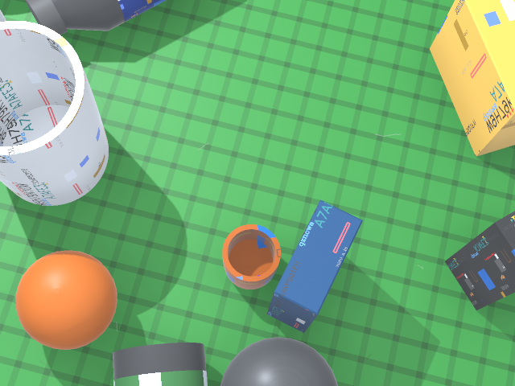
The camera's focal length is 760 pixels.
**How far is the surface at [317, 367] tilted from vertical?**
41 degrees

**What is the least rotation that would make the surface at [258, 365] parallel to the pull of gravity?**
53 degrees

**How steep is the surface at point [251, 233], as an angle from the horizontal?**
89 degrees

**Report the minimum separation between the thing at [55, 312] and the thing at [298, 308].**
8.8 cm

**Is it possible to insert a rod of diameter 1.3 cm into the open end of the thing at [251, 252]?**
yes

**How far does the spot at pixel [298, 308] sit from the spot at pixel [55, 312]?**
13.1 cm

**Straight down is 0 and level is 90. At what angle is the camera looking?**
17 degrees

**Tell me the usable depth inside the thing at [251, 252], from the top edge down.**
2.4 cm

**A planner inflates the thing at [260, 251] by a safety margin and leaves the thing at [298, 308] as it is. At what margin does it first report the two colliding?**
0.6 cm

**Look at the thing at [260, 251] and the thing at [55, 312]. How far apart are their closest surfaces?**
6.4 cm

